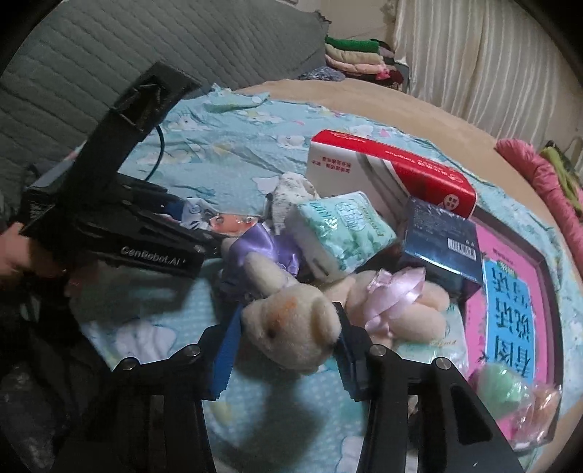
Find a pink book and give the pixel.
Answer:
(510,302)

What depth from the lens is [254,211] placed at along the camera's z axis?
0.235m

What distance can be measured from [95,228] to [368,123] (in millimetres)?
594

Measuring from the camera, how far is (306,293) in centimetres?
9.9

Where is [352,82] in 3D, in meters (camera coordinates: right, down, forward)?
(0.410, -1.051, 1.085)

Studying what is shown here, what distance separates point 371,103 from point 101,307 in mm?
947

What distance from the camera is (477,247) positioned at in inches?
5.42

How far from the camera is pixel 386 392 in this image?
2.12 inches

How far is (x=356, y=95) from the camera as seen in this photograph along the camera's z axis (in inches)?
29.37

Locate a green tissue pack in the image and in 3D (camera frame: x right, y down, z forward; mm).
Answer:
(338, 229), at (32, -12, 137)

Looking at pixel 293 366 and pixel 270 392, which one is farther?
pixel 270 392

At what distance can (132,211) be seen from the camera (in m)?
0.112

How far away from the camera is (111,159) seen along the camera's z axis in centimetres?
7.7

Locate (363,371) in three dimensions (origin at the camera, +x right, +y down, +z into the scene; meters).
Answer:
(0.027, 0.043, 0.068)

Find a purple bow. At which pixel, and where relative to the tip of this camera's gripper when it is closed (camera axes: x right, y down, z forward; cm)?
(274,247), offset (-0.9, -3.7, 0.5)

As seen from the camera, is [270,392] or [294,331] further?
[270,392]

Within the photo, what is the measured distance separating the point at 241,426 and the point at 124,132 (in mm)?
185

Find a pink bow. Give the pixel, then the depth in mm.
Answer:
(396, 302), 114 mm

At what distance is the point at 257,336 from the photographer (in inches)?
4.10

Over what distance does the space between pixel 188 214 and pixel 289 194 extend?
94 mm

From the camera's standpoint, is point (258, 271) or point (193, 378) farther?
point (258, 271)

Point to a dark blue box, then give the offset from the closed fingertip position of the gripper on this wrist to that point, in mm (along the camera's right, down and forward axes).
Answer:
(441,239), offset (116, -43, 14)
